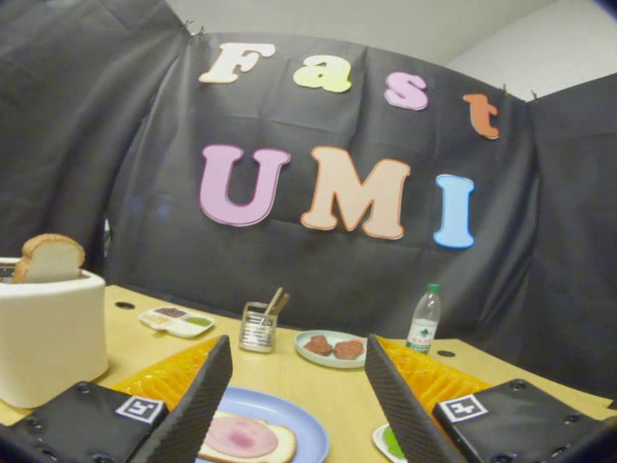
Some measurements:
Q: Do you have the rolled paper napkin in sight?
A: no
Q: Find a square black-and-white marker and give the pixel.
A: (460, 407)
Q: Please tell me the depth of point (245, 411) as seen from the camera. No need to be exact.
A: 277 millimeters
